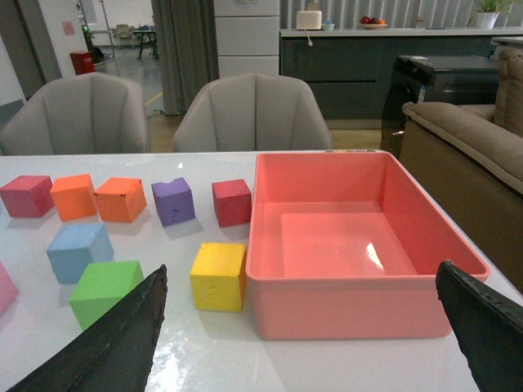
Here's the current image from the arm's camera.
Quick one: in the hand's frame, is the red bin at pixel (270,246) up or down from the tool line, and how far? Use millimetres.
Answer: 264 mm down.
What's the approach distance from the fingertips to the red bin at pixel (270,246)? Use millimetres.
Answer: Approx. 349 mm.
